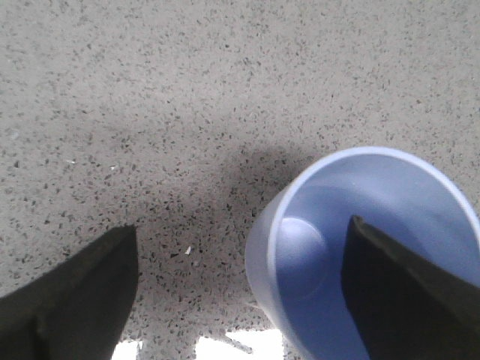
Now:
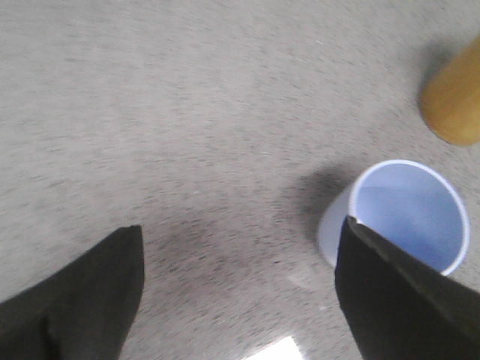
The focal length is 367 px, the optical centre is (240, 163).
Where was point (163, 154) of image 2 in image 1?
[376, 77]
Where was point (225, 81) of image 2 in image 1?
[468, 19]
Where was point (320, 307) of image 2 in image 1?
out of view
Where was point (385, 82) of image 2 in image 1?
out of view
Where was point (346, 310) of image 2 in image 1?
on the gripper
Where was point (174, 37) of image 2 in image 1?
out of view
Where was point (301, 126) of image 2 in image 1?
out of view
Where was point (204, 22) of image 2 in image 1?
out of view
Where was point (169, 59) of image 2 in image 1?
out of view
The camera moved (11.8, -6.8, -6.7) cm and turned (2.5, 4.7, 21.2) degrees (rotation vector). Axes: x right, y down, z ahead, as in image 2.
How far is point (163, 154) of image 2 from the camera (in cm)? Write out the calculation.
Match in image 1: (376, 77)
Lens distortion: small
Corrected for the turn = (376, 77) rotated by (-2.5, -4.7, -21.2) degrees = (306, 59)
Disparity in x = 306 - 163 = 143 px
Pixels from centre = 306 - 240 = 66 px
Depth = (focal length · move right - pixels from centre · move ahead) / disparity = (367 · 11.8 - 66 · (-6.7)) / 143 = (4330.6 - (-442.2)) / 143 = 4772.8 / 143 = 33.4 cm
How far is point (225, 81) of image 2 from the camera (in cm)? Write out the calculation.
Match in image 1: (468, 19)
Lens distortion: small
Corrected for the turn = (468, 19) rotated by (-2.5, -4.7, -21.2) degrees = (365, -21)
Disparity in x = 365 - 225 = 140 px
Pixels from centre = 365 - 240 = 125 px
Depth = (focal length · move right - pixels from centre · move ahead) / disparity = (367 · 11.8 - 125 · (-6.7)) / 140 = (4330.6 - (-837.5)) / 140 = 5168.1 / 140 = 36.9 cm
